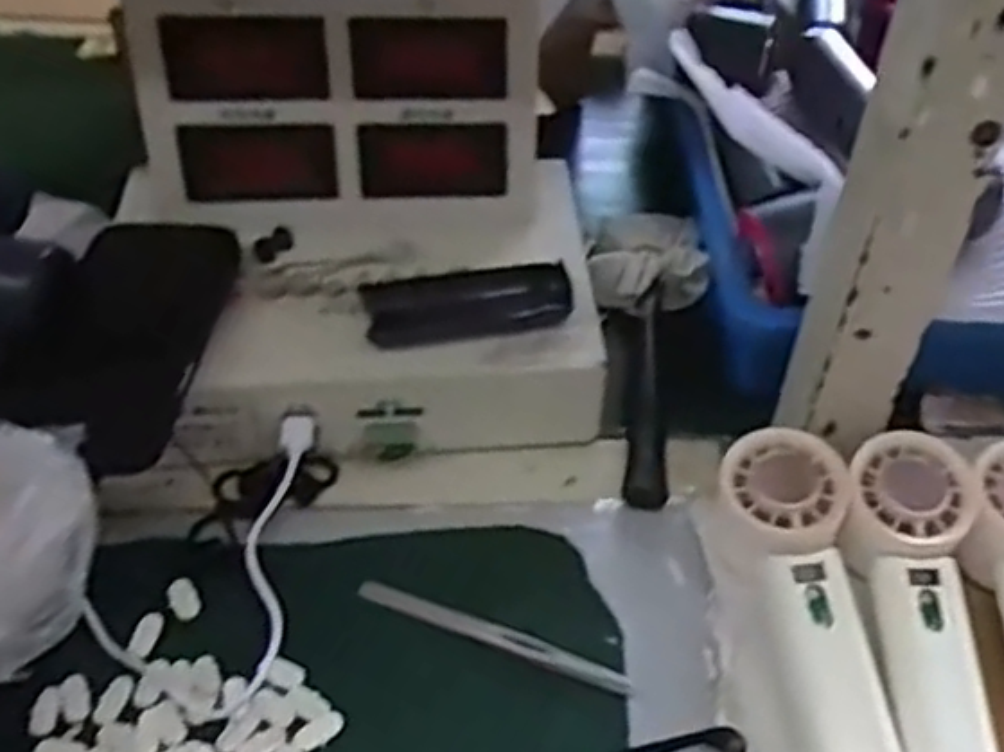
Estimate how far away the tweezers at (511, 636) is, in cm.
47.1
